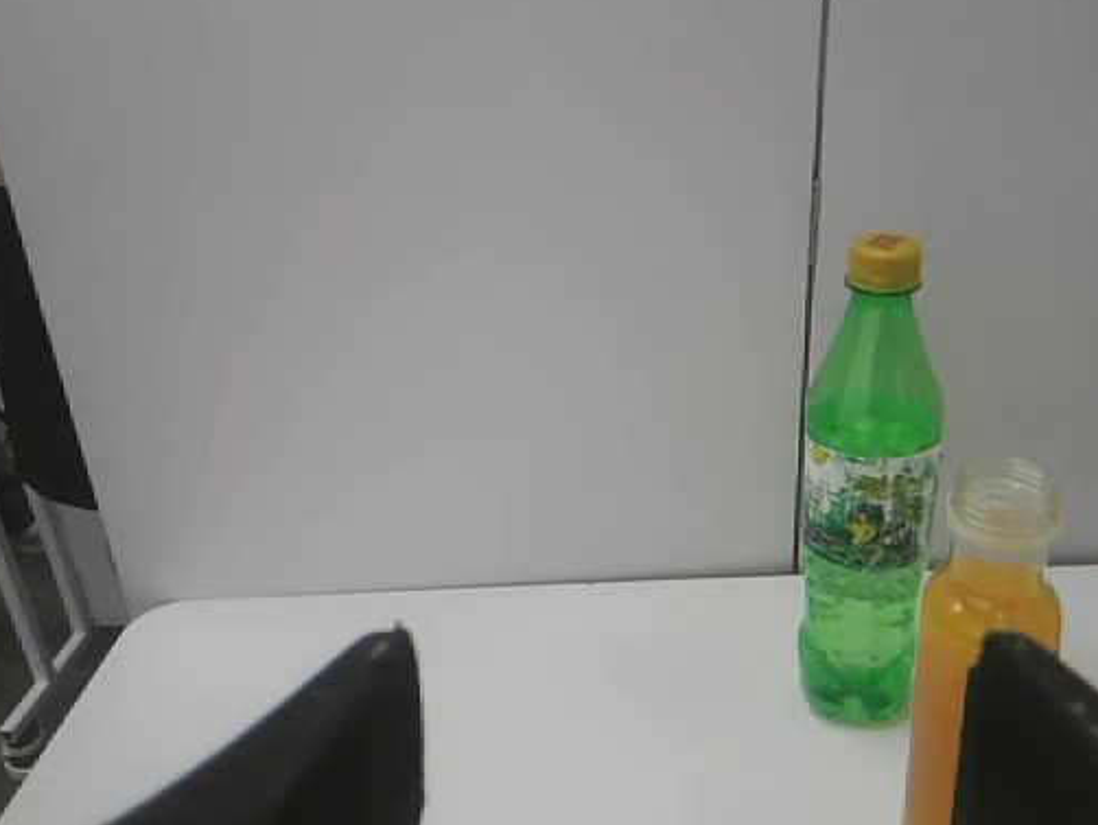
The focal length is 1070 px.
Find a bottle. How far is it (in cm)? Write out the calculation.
Location: (875, 419)
Edges: (806, 477), (935, 480)
Apparent span = √((935 - 806)² + (480 - 477)²) = 129 px
Actual span ≈ 5.6 cm
Depth = focal length · actual span / apparent span = 1070 · 5.6 / 129 = 46.4 cm
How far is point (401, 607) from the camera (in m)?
0.607
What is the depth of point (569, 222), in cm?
54.7
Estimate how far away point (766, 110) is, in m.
0.527
